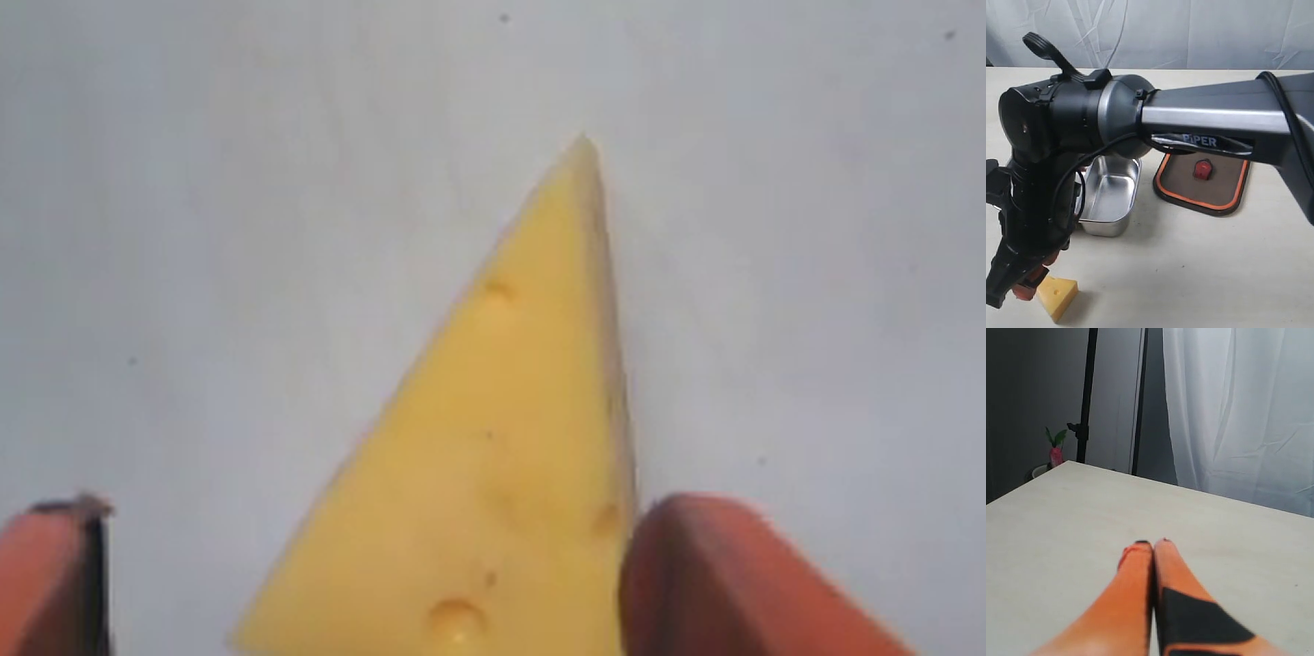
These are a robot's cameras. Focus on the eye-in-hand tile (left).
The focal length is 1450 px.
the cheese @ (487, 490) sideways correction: 1.1 cm to the right
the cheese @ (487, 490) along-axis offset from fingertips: 3.8 cm
